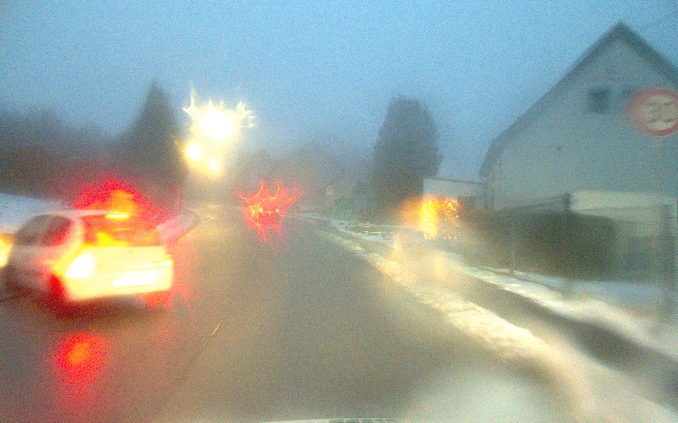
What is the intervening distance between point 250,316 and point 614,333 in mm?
4903

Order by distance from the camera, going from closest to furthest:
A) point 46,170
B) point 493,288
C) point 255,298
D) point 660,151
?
point 255,298
point 493,288
point 46,170
point 660,151

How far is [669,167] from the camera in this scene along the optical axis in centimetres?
2236

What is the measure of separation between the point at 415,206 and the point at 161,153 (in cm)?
2342

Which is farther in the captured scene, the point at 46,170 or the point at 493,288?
the point at 46,170

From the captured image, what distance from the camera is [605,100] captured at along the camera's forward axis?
2304 cm

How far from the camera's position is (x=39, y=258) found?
8.25 m

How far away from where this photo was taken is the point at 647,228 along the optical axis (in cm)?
1713

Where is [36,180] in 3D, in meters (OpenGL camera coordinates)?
(-10.87, 0.93, -20.13)

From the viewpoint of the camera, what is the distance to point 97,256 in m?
7.55

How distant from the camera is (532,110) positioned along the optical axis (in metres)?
23.3

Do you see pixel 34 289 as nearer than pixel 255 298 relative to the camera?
Yes

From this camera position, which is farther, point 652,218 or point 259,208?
point 259,208

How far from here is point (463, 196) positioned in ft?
110

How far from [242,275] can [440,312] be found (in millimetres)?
5336

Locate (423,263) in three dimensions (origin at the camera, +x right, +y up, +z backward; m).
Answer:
(2.29, -1.54, -16.54)

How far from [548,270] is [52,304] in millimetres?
11937

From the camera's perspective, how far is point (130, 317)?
25.5ft

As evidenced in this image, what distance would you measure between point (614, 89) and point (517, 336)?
1947 cm

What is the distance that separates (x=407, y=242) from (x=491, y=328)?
15790 millimetres

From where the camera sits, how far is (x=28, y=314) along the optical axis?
26.6 feet

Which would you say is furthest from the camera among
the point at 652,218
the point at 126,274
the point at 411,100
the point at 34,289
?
the point at 411,100

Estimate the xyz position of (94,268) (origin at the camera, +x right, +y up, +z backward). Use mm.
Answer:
(-3282, -752, -7498)
